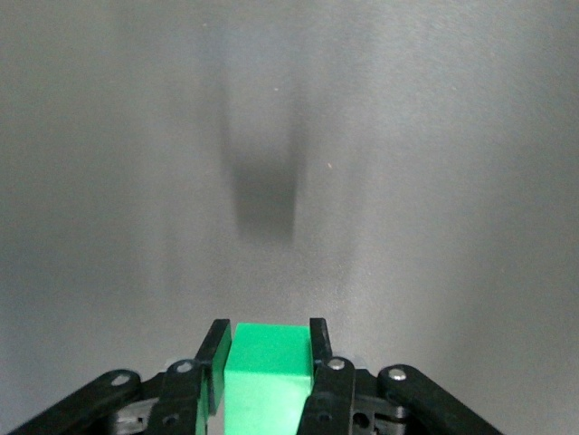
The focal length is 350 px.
green cube pixel - (267, 363)
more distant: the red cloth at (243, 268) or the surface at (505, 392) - Not in frame
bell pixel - Not visible
the surface at (481, 311) distance to camera - 0.240 meters
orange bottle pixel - Not in the image
distance camera to the surface at (258, 287) - 0.245 meters
